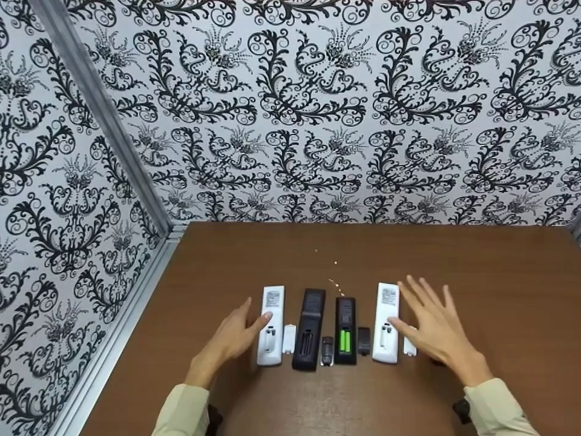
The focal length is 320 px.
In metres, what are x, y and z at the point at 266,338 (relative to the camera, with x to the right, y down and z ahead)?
(-0.050, 0.253, 0.677)

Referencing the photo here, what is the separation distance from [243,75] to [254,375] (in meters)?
0.60

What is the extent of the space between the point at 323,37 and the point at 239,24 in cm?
15.3

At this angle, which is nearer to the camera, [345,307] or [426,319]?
[426,319]

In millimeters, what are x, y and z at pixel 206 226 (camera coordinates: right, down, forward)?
(-254, 25, 988)

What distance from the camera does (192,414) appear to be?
45.6 cm

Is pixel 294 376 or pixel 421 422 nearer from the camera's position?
pixel 421 422

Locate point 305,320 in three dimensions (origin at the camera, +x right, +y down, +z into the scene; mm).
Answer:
(35, 226, 701)

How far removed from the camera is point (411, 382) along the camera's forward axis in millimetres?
590

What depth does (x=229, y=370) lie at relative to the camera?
0.65 meters

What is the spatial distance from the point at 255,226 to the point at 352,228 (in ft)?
0.95

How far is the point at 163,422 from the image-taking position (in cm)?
45.0

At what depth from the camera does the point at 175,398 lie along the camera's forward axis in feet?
1.54

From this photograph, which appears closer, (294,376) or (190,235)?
(294,376)

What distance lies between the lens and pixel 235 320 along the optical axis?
1.942 ft

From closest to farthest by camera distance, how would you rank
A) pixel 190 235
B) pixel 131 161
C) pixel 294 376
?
pixel 294 376 → pixel 131 161 → pixel 190 235

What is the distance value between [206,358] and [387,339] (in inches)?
13.96

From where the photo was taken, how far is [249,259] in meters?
0.87

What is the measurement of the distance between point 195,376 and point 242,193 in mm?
499

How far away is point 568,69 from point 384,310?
599 millimetres

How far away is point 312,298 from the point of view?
0.74 metres

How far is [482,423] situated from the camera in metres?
0.42

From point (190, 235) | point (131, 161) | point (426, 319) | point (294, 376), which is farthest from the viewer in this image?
point (190, 235)
